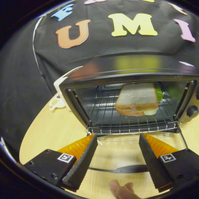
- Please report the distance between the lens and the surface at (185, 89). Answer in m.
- 0.118m
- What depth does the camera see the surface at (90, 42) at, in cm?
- 58.7cm
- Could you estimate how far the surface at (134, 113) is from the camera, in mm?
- 187mm
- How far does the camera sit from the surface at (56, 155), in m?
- 0.071m
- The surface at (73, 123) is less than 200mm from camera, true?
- no
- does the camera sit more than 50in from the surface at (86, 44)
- no
